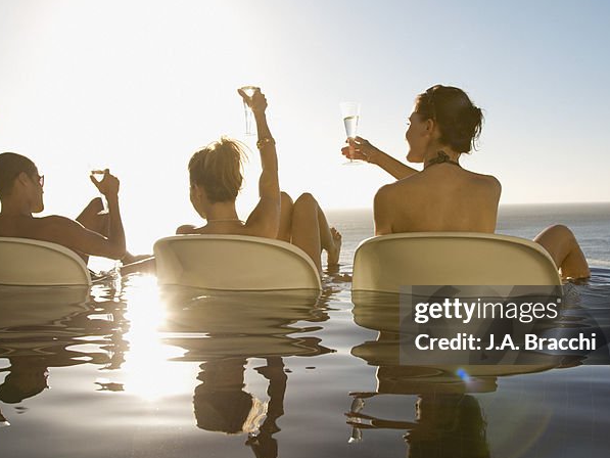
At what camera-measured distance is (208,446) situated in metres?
2.03

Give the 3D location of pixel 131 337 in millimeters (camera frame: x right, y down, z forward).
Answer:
(-1027, 642, 4037)

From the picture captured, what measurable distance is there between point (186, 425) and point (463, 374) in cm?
125

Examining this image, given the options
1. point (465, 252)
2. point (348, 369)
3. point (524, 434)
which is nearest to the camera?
point (524, 434)

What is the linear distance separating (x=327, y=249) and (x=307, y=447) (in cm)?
631

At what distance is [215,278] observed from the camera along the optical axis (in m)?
5.60

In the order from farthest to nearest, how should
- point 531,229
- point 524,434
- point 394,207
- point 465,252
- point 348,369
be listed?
point 531,229, point 394,207, point 465,252, point 348,369, point 524,434

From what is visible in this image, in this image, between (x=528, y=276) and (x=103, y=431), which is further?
(x=528, y=276)

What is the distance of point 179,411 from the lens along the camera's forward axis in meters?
2.42

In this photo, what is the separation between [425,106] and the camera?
5153 mm

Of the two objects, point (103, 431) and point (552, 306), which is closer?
point (103, 431)

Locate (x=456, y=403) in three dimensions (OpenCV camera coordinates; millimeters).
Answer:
(537, 618, 2443)

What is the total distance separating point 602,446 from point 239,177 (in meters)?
4.21

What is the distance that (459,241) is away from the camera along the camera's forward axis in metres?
4.07

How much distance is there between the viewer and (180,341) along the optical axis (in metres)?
3.80

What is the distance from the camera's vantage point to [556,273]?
4266 mm

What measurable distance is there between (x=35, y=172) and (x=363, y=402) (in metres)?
5.30

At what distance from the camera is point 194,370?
309 cm

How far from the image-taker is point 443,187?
4821 mm

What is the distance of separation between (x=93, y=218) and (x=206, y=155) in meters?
4.31

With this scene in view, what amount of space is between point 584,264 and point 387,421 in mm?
5622

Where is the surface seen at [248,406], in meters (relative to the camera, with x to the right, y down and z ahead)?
(-0.21, 0.65, 2.50)

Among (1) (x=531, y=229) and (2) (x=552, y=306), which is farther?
(1) (x=531, y=229)
